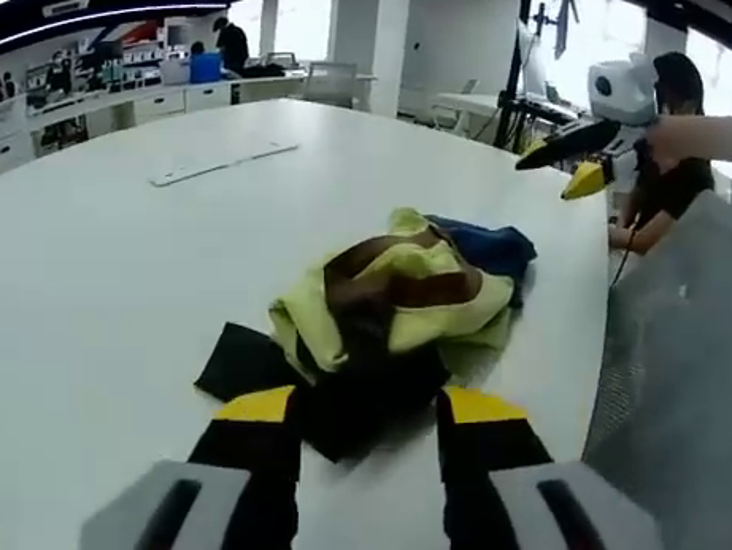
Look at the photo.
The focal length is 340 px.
Which would the camera see as farther away: the garment at (389, 302) or the surface at (327, 123)? the surface at (327, 123)
I want to know how far the surface at (400, 204) is from the camera. Roughly is fine. 42 centimeters
Which sits closer to the camera, the surface at (248, 352) or the surface at (137, 13), in this frame? the surface at (248, 352)
Distance, the surface at (199, 396) to the garment at (389, 302)? Roughly is fine. 13 centimeters
The surface at (199, 396) or the surface at (123, 51), farther from camera? the surface at (123, 51)
How far is the surface at (429, 26) from where the picture was taken? Roughly is fine. 394 centimeters
